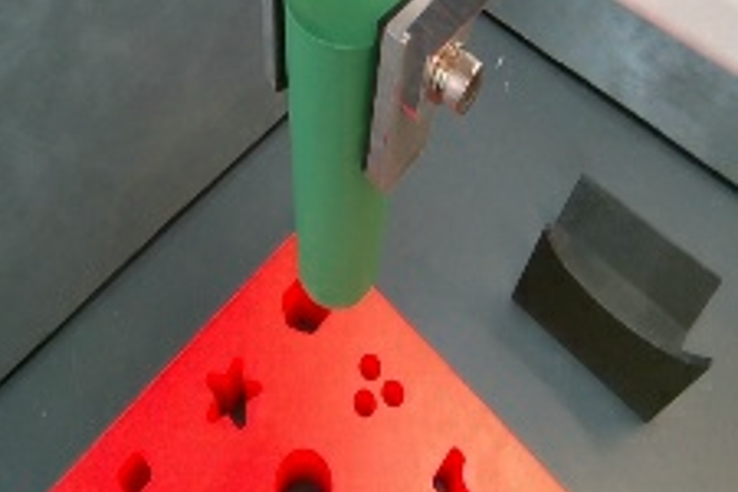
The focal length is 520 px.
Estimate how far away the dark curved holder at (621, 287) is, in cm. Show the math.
True size ≈ 12.0 cm
Opposite edges: (571, 351), (672, 243)
Size in pixels = √((672 - 571)² + (351 - 243)²) = 148 px
Depth = focal length × true size / size in pixels = 520 × 12.0 / 148 = 42.2 cm
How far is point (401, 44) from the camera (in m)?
0.11
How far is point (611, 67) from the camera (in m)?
0.54
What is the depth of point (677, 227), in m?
0.47
